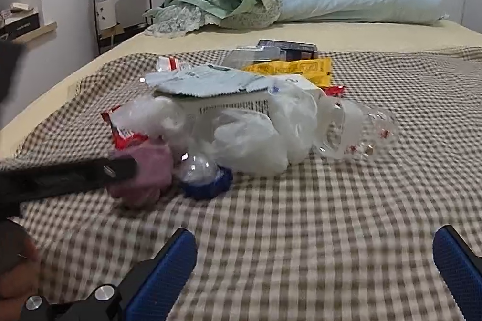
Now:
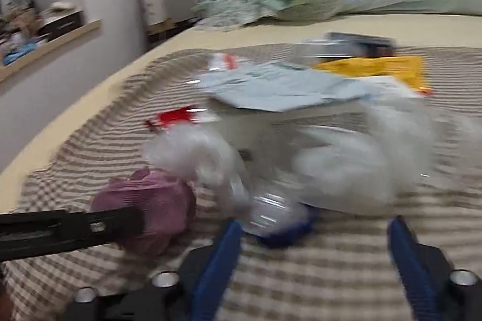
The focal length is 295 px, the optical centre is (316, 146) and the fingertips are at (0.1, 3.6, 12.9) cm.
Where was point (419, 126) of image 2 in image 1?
[310, 110]
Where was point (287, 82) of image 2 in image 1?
[215, 79]
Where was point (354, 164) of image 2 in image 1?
[255, 135]
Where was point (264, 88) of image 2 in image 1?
[197, 83]
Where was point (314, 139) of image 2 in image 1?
[229, 118]
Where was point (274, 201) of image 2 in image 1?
[198, 162]
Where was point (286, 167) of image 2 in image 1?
[209, 139]
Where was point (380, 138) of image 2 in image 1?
[278, 117]
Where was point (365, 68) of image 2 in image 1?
[283, 69]
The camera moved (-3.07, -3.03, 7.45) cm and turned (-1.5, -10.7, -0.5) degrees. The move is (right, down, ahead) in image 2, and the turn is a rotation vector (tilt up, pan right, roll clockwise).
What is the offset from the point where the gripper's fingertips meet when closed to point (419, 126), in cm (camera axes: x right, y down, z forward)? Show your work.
Match in image 1: (310, 110)
Lens distortion: too large to triangulate
Depth ≈ 23.3 cm
Right of the camera ≈ 8.6 cm
Down from the camera ≈ -1.6 cm
Offset = (right, down, depth) - fingertips = (8.6, -1.6, 23.3) - (0.1, 3.6, 12.9) = (8.5, -5.2, 10.4) cm
Between the fingers? no
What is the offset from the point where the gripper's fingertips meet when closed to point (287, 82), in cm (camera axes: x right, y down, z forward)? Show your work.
Match in image 1: (215, 79)
Lens distortion: too large to triangulate
Depth ≈ 26.1 cm
Right of the camera = (x - centre x) * depth / focal length = (287 - 316) * 26.1 / 295 = -2.6 cm
Down from the camera = (y - centre y) * depth / focal length = (82 - 146) * 26.1 / 295 = -5.7 cm
Offset = (right, down, depth) - fingertips = (-2.6, -5.7, 26.1) - (0.1, 3.6, 12.9) = (-2.7, -9.3, 13.2) cm
Between the fingers? no
